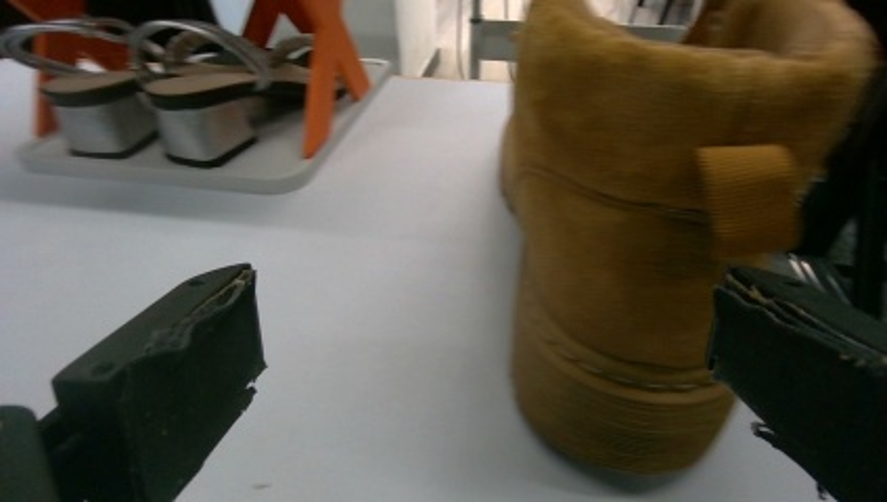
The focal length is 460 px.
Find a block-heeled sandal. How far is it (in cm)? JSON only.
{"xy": [197, 97], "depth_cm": 29.7}
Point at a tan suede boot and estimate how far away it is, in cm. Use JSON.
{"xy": [670, 139], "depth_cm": 10.8}
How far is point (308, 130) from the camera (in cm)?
32.3
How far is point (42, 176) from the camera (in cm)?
33.8
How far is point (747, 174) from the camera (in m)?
0.099
